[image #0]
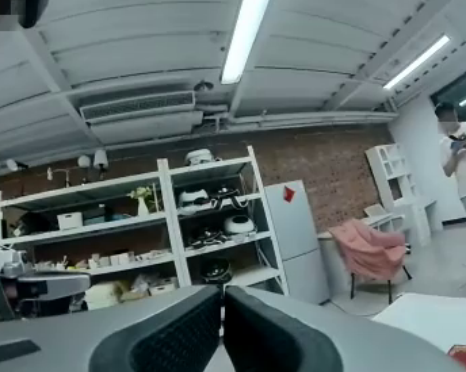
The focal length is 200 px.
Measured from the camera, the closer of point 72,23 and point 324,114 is point 72,23.
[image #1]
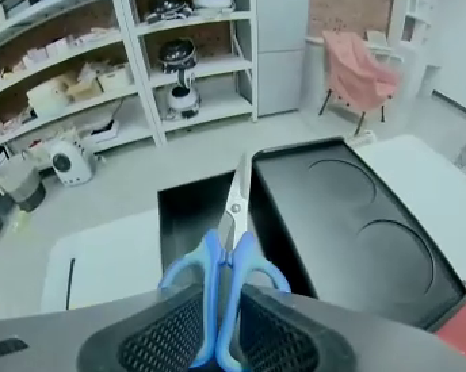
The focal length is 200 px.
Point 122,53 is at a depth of 170 centimetres.
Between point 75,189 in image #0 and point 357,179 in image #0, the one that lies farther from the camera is point 357,179 in image #0.
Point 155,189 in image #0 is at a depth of 209 centimetres.
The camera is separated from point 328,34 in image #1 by 173 centimetres.
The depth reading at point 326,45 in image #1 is 171 centimetres.
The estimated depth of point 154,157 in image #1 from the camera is 185 centimetres.
